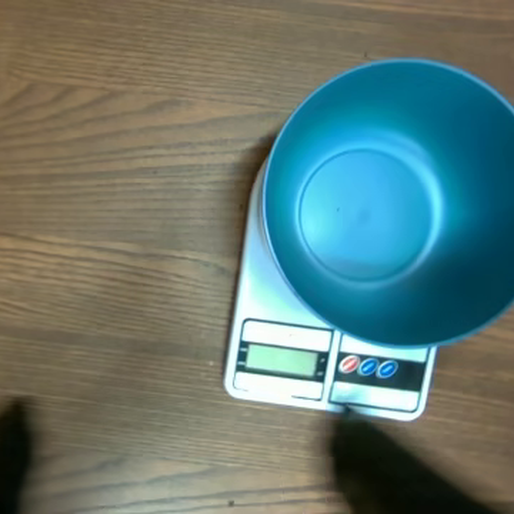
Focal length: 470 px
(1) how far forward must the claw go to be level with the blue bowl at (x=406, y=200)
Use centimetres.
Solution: About 24.2 cm.
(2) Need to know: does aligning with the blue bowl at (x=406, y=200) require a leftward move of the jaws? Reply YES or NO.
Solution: NO.
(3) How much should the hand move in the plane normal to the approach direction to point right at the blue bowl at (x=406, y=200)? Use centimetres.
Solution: You'd move 15.3 cm to the right and 3.6 cm down.
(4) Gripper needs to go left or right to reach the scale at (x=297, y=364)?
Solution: The scale at (x=297, y=364)? right.
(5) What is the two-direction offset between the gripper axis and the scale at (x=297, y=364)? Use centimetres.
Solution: The sideways and vertical offset from the gripper's axis to the scale at (x=297, y=364) is 8.0 cm to the right and 15.2 cm down.
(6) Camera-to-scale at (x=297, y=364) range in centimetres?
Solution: That's 34.6 cm.
